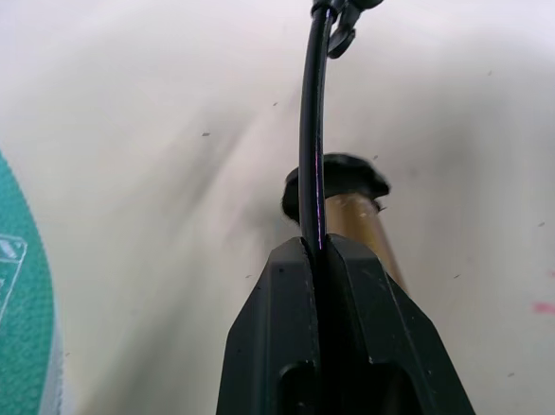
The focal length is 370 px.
<question>What depth does the camera see the hose seen at <309, 126> at (mm)?</question>
<answer>107 millimetres</answer>
<question>Please give distance of the spot at <456, 291> from the hose seen at <309, 126>. Answer in mm.</question>
<answer>99 millimetres</answer>
<question>How distant is the spot at <161, 165> from the spot at <134, 208> (mm)?</question>
<answer>30 millimetres</answer>
<question>Now determine: the spot at <385, 250> or the spot at <366, 261>, which is farther from the camera?</question>
<answer>the spot at <385, 250></answer>
<question>Report the point-to-point distance between the spot at <366, 261> and the spot at <385, 250>. Answer in mm.</question>
<answer>62 millimetres</answer>
<question>The spot at <232, 235> is how far from the camera (mm)?</question>
<answer>165 millimetres</answer>
<question>Which is nearer in depth, the spot at <161, 165> or the spot at <456, 291>?</question>
<answer>the spot at <456, 291></answer>
<question>Camera-to-spot at <134, 208> range (mm)?</question>
<answer>176 millimetres</answer>
